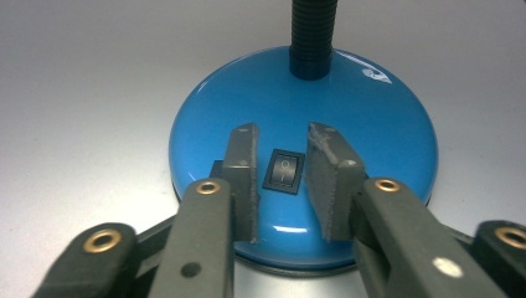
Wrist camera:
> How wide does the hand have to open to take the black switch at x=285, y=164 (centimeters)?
It's about 1.4 cm across.
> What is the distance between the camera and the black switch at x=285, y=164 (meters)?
Depth: 0.117 m.
